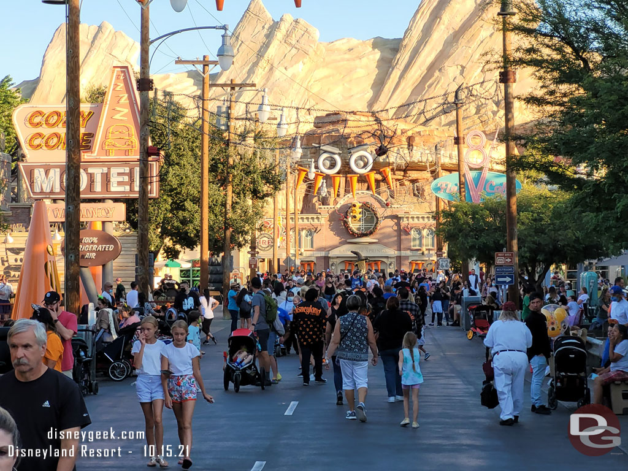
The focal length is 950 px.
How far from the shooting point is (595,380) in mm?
13055

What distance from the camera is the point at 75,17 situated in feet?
60.7

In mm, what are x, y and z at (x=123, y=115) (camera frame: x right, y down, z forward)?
(-6177, -3889, 30891)

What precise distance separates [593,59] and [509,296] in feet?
35.5

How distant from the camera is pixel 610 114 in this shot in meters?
14.5

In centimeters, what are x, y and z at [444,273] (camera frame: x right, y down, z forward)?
(706, 203, 5134)

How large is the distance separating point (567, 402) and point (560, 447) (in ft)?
13.5

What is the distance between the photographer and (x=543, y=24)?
17.9m

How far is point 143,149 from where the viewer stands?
24.5 m

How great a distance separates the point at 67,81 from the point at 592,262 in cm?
3528

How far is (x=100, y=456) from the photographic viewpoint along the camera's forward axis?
33.8ft

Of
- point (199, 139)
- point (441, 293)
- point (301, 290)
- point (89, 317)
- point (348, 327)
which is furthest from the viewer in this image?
point (199, 139)

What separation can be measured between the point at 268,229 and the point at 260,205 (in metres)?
15.9

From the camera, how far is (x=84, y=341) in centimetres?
1554

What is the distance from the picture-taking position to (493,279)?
126ft

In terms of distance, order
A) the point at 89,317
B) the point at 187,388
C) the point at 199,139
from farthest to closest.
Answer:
the point at 199,139, the point at 89,317, the point at 187,388

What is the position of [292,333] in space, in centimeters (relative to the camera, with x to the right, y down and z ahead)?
(-39, 179, 1739)

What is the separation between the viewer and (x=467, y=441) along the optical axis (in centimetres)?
1095

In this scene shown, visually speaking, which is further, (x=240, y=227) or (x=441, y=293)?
(x=240, y=227)

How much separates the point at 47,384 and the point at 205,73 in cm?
3047

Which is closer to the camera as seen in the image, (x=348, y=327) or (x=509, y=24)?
(x=348, y=327)

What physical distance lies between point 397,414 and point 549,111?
8589 millimetres

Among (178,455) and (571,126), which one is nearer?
(178,455)
